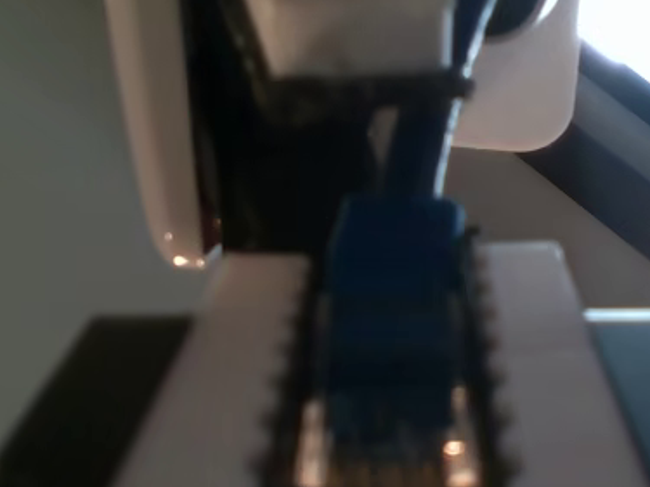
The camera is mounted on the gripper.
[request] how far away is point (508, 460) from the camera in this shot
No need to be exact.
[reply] Around 3 inches.
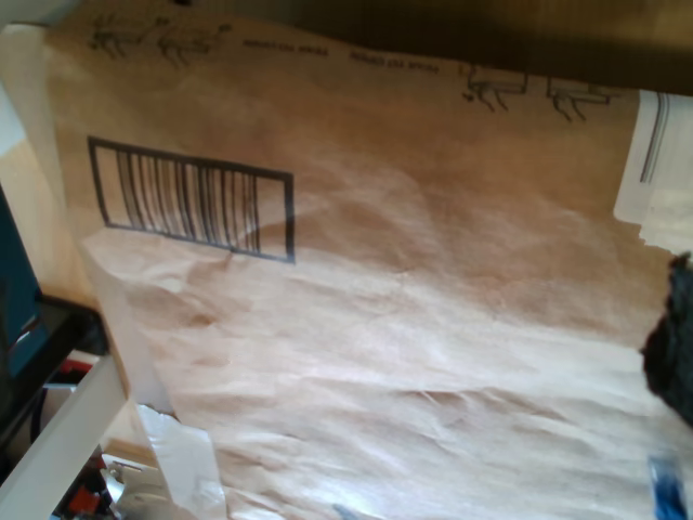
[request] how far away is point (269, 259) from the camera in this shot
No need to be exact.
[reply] Around 9 inches.
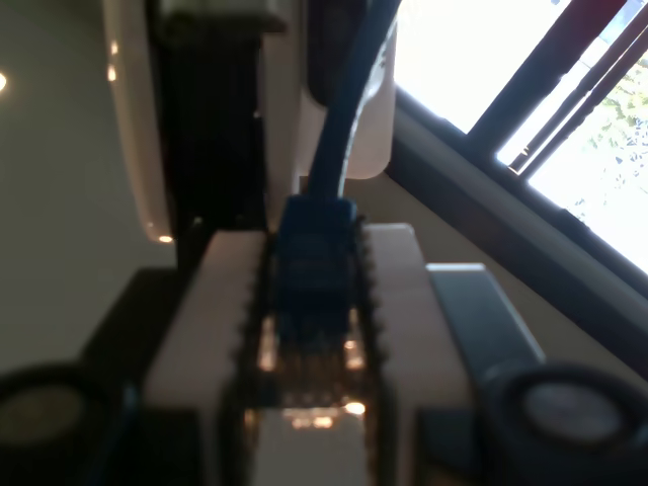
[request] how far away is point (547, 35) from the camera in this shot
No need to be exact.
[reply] Around 85 inches.
